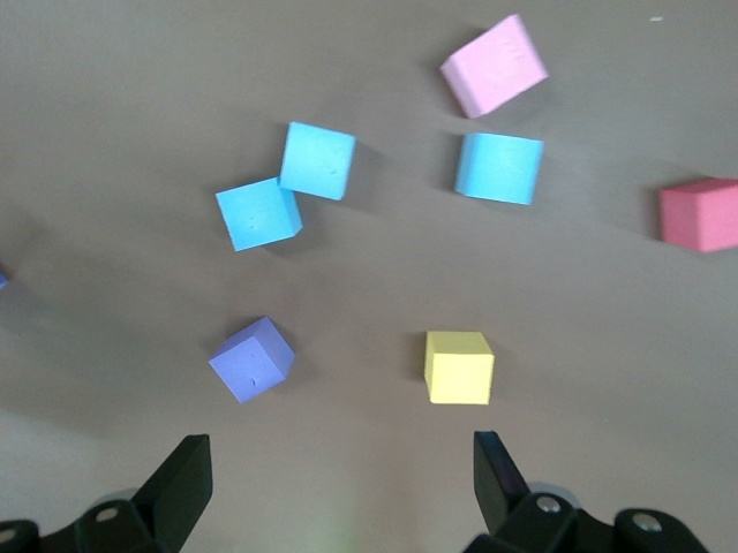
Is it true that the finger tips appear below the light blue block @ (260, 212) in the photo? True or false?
True.

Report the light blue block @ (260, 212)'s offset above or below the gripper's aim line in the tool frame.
It's 9.2 cm up in the gripper's frame.

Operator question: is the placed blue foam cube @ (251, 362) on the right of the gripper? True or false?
false

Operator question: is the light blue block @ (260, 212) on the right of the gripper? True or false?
false

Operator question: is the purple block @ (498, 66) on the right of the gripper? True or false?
true

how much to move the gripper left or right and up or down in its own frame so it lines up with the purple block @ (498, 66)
You'd move 12.6 cm right and 22.0 cm up.

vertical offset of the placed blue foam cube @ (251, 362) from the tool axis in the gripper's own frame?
It's 6.4 cm down in the gripper's frame.

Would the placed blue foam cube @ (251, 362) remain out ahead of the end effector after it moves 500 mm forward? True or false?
false

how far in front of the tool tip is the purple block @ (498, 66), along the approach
Around 25.6 cm forward.

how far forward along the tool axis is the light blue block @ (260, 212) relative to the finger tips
27.8 cm from the fingertips.

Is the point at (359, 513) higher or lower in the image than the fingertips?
In the image, the point at (359, 513) appears lower than the fingertips.

